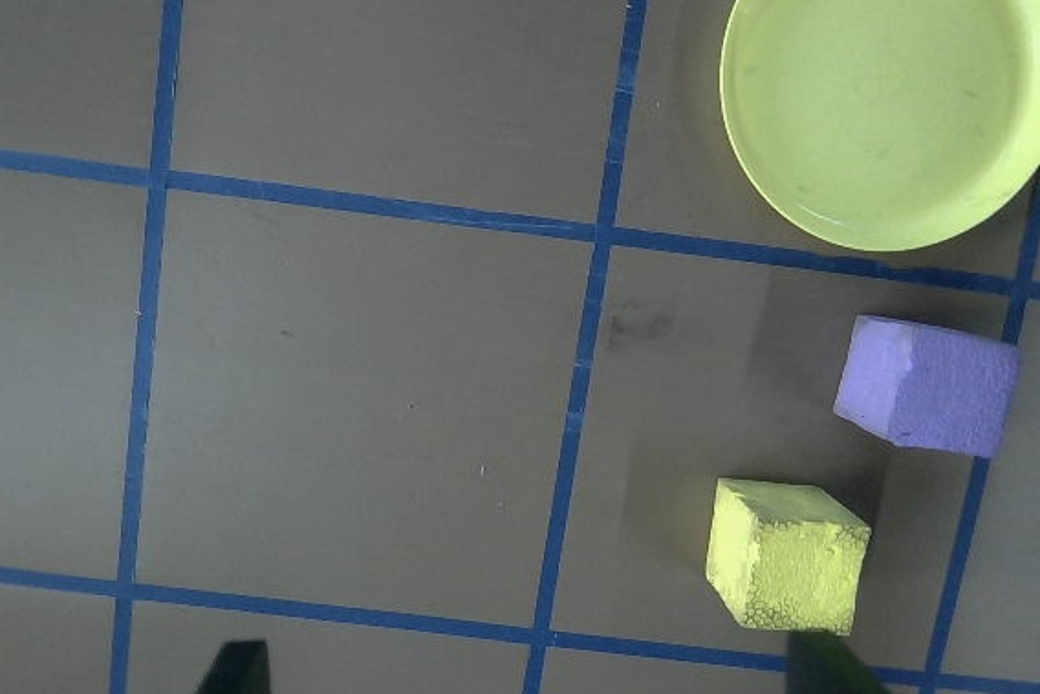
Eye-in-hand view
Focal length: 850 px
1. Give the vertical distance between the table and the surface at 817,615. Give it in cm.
It's 6.2 cm up.
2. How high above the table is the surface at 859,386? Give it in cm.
It's 2.4 cm up.
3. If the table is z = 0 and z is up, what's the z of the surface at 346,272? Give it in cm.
Its height is 0.0 cm.
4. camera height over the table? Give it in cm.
The camera is at 46.4 cm.
